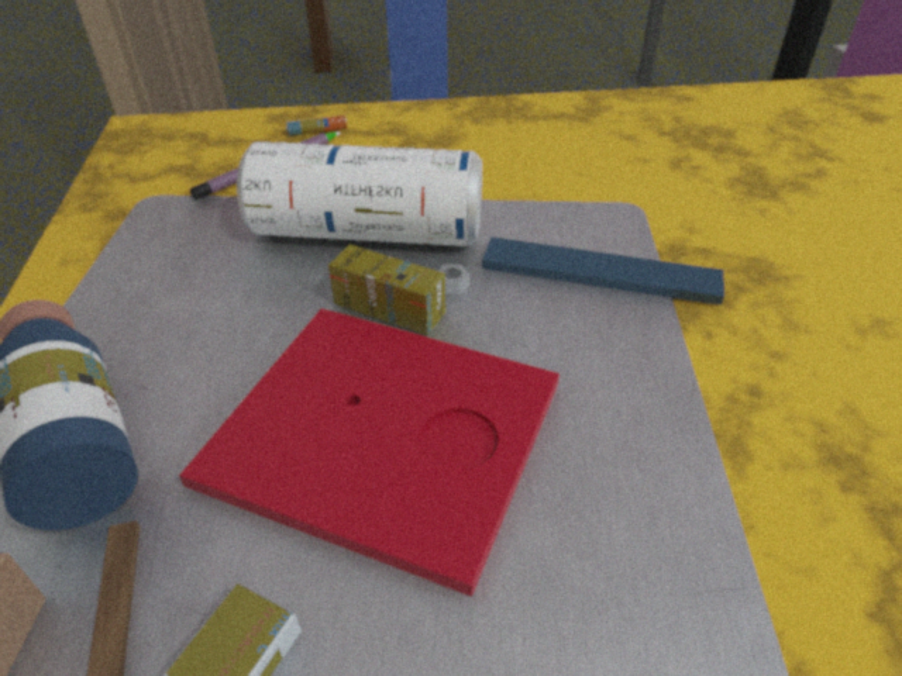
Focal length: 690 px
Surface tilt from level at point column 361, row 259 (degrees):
0
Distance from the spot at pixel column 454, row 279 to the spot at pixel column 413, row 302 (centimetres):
4
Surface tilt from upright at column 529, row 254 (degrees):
90
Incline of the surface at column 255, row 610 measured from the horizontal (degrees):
0
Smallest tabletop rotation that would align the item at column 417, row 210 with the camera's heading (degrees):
84
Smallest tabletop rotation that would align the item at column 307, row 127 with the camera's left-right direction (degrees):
15
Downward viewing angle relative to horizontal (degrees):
42
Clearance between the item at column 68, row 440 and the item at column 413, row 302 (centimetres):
11
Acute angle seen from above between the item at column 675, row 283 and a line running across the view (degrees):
15
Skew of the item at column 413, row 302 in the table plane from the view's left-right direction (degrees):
27
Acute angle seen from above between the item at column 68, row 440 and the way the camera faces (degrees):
31
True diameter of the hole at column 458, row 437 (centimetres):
3
